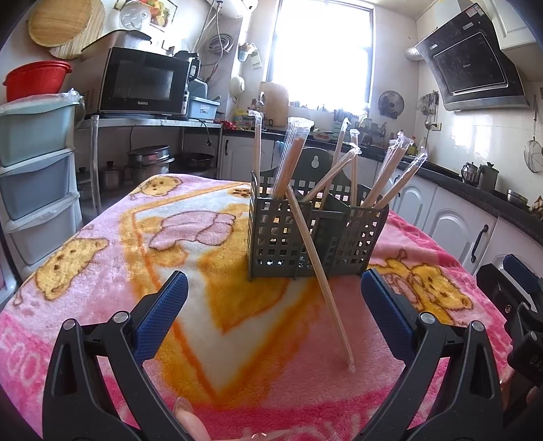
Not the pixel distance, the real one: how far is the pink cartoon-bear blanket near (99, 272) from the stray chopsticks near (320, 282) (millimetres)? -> 270 millimeters.
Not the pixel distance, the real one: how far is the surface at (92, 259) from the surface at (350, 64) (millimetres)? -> 2534 millimeters.
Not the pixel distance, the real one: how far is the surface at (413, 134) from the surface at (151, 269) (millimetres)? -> 2390 millimeters.
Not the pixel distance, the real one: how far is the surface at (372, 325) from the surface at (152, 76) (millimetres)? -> 985 millimeters.
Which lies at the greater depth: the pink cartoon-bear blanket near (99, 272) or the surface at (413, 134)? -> The surface at (413, 134).
